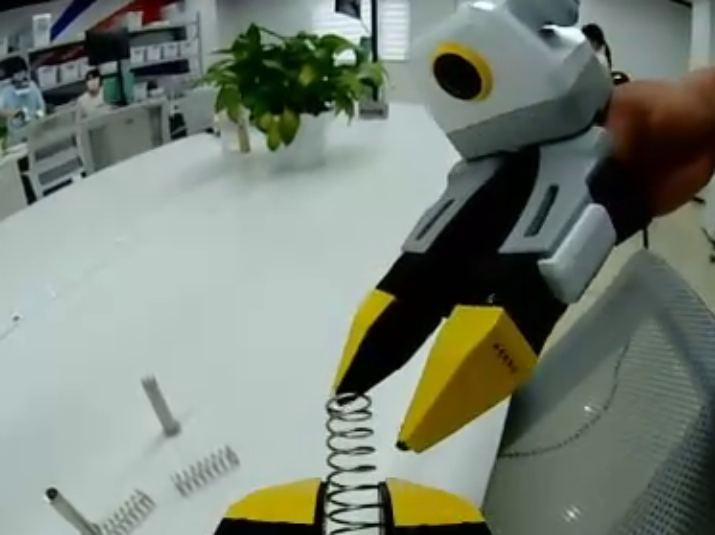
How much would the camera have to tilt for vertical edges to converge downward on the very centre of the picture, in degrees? 60
